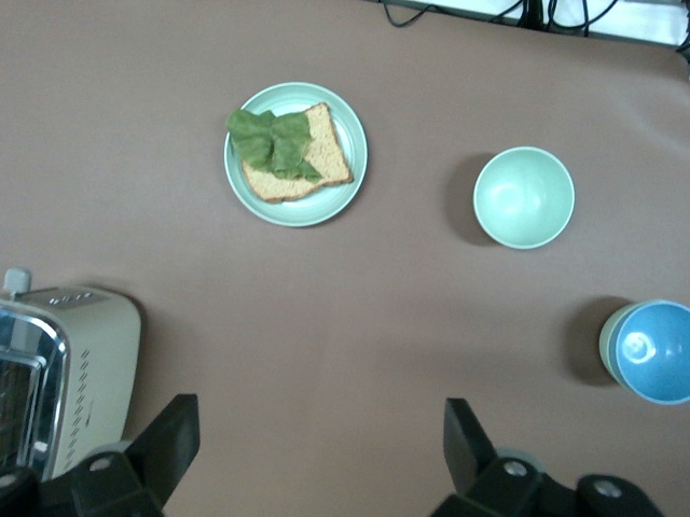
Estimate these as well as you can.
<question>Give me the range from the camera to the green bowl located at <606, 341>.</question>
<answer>57.6 centimeters</answer>
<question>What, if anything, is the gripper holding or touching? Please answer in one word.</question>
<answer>Nothing</answer>
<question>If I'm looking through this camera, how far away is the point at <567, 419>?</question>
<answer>62.1 centimeters</answer>
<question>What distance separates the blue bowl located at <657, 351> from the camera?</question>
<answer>59.3 centimeters</answer>
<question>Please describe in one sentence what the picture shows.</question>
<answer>The picture shows a tabletop viewed from above, with a slice of bread topped with a green leaf on a plate, several bowls to the right, a toaster at the left, and dark gripper fingers along the bottom edge.</answer>
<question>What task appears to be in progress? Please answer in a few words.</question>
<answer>Preparing a sandwich</answer>
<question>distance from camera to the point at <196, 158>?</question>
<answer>60.8 centimeters</answer>
